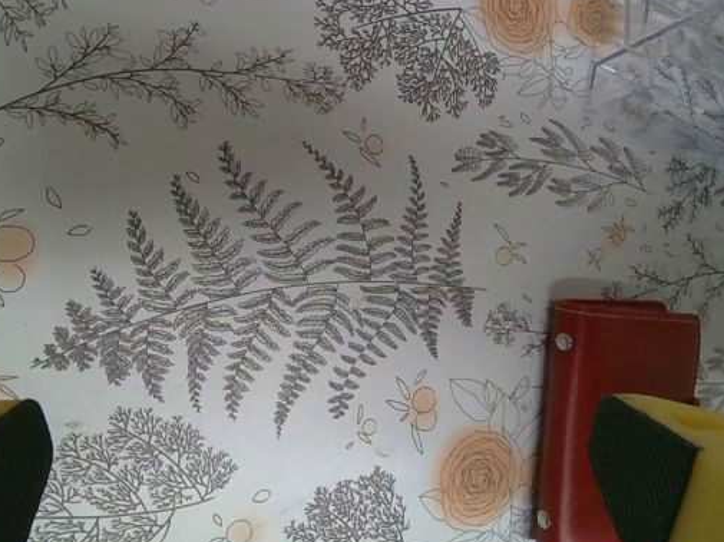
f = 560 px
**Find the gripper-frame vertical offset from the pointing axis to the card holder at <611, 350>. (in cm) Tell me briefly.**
The gripper should go 7.4 centimetres down.

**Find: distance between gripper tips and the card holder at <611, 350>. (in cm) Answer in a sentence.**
The distance from the fingertips to the card holder at <611, 350> is 17.9 centimetres.

